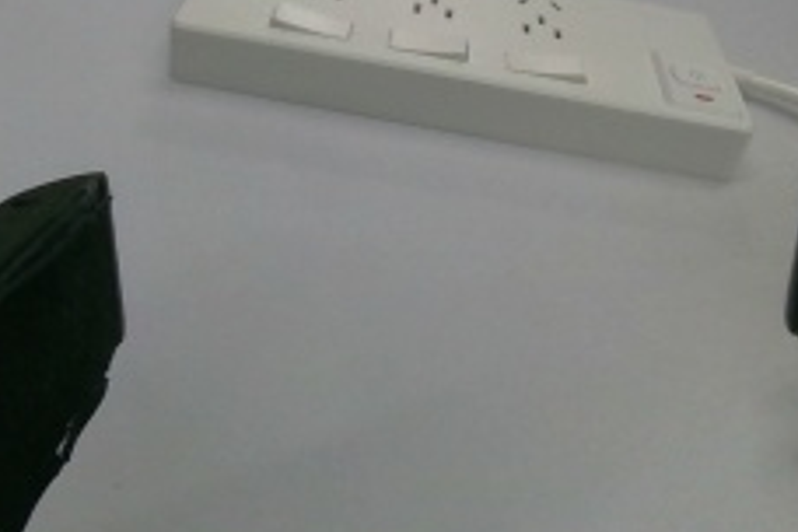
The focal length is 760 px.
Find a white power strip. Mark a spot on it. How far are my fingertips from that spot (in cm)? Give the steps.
Where the fingertips would meet: at (439, 208), depth ≈ 11.4 cm
White power strip: at (320, 26), depth ≈ 28.1 cm
Forward = object depth - fingertip depth = 28.1 - 11.4 = 16.7 cm
Right of the fingertips ≈ -3.0 cm
Down from the fingertips ≈ -5.6 cm
Distance = √(forward² + right² + down²) = √(16.7² + (-3.0)² + (-5.6)²) = 17.9 cm
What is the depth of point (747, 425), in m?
0.205
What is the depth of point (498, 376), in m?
0.207
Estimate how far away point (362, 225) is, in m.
0.243
